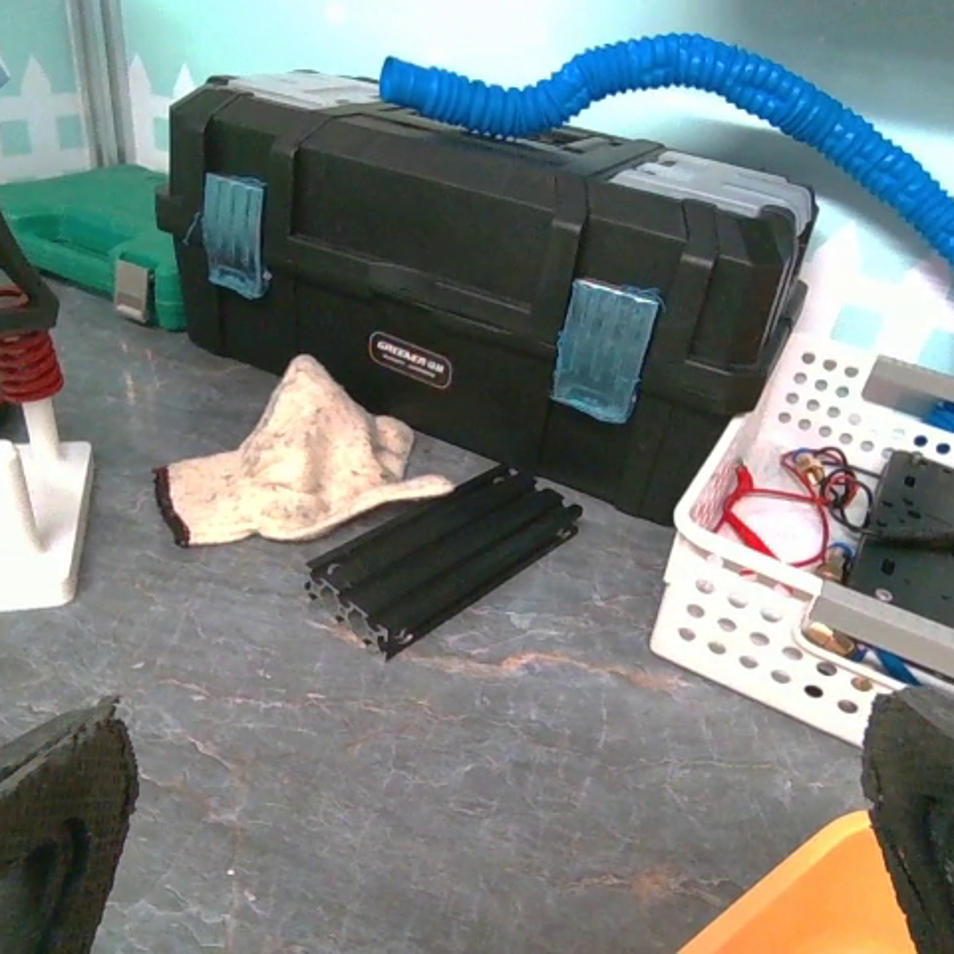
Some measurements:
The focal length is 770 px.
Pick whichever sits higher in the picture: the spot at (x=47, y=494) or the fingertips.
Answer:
The spot at (x=47, y=494) is higher in the picture.
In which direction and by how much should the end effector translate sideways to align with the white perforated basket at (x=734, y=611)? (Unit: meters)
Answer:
That's 0.109 m to the right.
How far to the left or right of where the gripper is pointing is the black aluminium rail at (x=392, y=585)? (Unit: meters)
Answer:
Something like 0.041 m to the left.
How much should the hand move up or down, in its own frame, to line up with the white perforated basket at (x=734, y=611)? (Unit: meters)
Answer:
It's 0.128 m down in the gripper's frame.
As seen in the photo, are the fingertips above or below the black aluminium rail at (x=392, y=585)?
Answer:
In the photo, the fingertips are below the black aluminium rail at (x=392, y=585).
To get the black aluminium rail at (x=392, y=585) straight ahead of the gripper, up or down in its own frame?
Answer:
Move down.
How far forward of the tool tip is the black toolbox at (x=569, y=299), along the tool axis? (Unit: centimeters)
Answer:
The black toolbox at (x=569, y=299): 33.2 cm.
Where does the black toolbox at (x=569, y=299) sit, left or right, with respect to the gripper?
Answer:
Going by the photo, right.
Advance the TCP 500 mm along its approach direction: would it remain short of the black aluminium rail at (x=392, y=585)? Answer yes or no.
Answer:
No
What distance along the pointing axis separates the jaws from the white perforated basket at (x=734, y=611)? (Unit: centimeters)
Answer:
19.9 cm forward.
